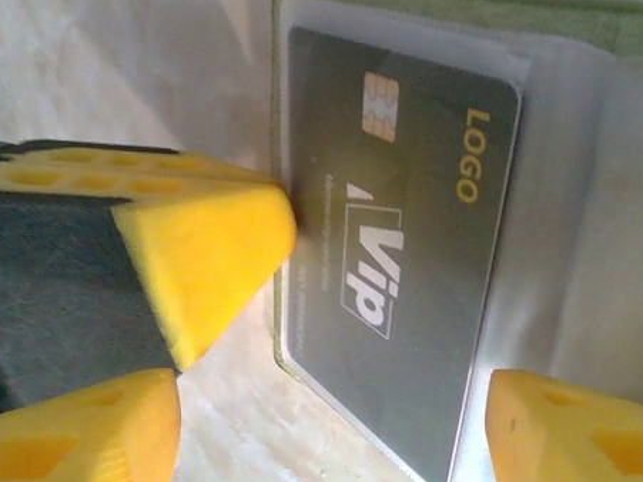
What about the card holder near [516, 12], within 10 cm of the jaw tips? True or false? True.
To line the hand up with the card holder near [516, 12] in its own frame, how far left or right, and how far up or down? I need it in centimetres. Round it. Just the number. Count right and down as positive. 3, -6
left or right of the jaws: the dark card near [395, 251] right
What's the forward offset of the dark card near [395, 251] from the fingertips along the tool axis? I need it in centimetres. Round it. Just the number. 2
